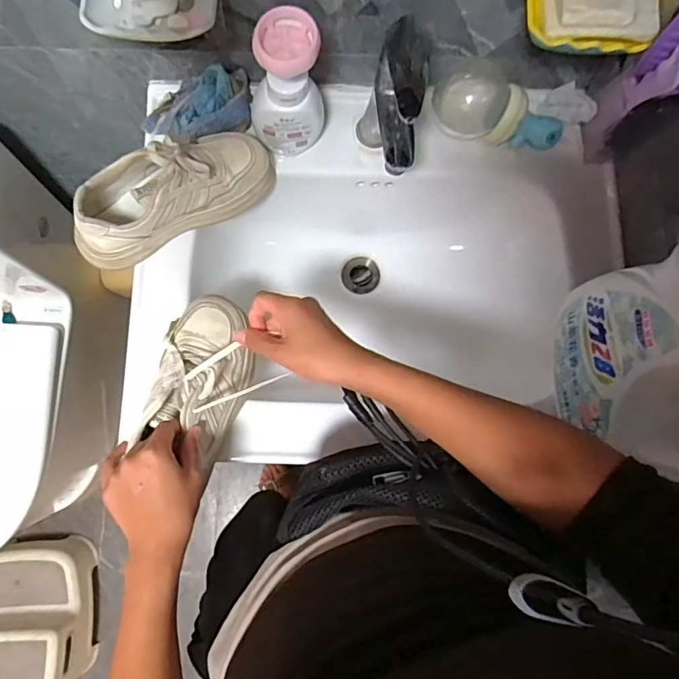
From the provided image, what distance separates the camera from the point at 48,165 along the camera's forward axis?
76.0cm

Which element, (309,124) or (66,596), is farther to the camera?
(66,596)

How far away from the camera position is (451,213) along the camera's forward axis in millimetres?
680

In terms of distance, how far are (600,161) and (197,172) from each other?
1.586 ft

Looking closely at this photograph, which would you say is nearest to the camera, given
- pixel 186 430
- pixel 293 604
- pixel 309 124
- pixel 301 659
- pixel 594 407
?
pixel 301 659

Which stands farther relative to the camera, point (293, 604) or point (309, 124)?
point (309, 124)

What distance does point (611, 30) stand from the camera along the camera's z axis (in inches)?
18.89

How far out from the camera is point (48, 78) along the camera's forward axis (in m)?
0.600

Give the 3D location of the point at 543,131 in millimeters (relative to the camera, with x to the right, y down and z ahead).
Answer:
(240, -248, 623)

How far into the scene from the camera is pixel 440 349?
0.702 meters

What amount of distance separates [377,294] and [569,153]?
0.295m

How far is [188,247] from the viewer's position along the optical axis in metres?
0.591

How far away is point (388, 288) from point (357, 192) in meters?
0.144

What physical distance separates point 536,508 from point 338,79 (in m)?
0.533

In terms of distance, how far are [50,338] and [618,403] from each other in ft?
2.804

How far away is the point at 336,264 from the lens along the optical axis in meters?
0.748

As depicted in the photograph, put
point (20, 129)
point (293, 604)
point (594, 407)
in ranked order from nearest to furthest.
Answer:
point (293, 604) → point (594, 407) → point (20, 129)

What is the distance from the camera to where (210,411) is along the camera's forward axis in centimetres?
49.2

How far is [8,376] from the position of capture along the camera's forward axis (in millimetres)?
823

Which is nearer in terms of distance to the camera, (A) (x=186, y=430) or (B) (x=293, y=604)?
(B) (x=293, y=604)

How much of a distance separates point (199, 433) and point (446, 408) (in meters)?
0.236

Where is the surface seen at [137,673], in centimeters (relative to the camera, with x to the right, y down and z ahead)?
(-14.6, 24.0, 33.7)

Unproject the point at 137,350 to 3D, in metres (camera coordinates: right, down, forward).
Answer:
(-0.240, 0.014, 0.558)
